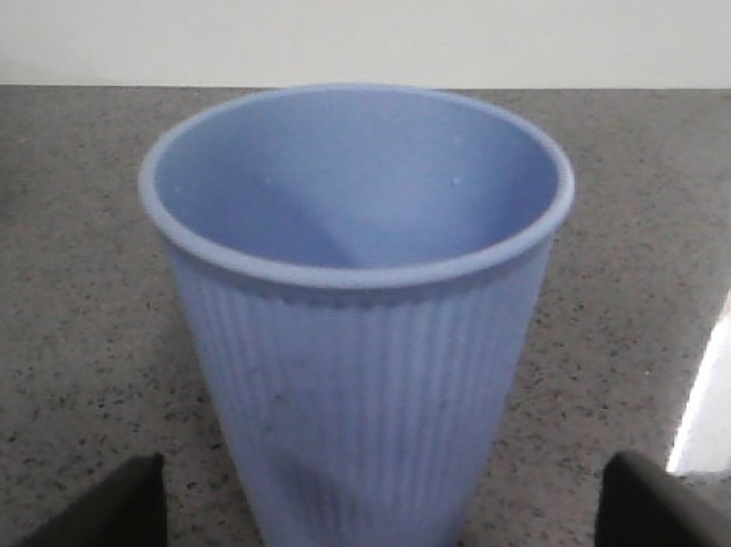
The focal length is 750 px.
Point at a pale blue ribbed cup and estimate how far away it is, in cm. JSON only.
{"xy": [359, 232], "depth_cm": 19.3}
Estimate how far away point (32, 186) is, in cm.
35.9
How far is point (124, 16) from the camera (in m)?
0.436
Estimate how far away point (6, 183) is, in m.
0.361
